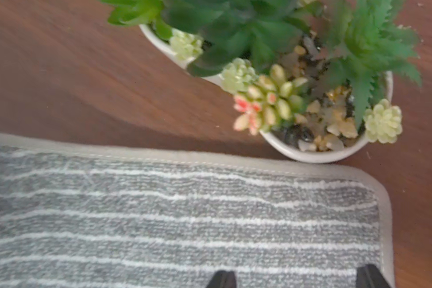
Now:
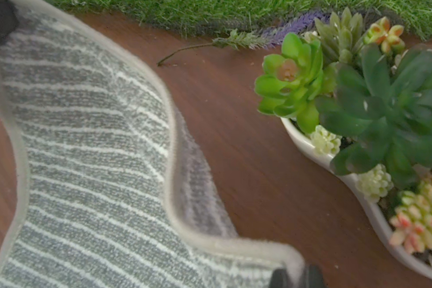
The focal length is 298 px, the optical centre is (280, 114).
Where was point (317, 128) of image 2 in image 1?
[174, 31]
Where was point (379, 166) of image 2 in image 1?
[241, 61]
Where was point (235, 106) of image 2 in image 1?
[105, 30]
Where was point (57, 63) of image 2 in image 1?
out of view
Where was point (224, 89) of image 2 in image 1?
[88, 12]
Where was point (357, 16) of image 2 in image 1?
out of view
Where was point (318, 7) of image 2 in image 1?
out of view
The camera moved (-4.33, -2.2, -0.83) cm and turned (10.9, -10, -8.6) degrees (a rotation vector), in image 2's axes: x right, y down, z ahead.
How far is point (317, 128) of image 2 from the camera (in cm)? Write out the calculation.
Match in image 1: (174, 31)
Lens distortion: small, but non-square pixels can throw off triangulation
Depth by eye ≈ 17.3 cm
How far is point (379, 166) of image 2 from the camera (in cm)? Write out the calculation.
Match in image 1: (241, 61)
Lens distortion: small
Corrected for the turn = (241, 61) rotated by (-10.9, 10, 8.6) degrees = (297, 117)
Disparity in x = 297 - 379 = -82 px
Pixels from centre = 297 - 280 = 17 px
Depth = (focal length * move right - pixels from centre * move ahead) / disparity = (298 * (-4.33) - 17 * (-0.83)) / (-82) = (-1290.34 - (-14.11)) / (-82) = -1276.23 / (-82) = 15.6 cm
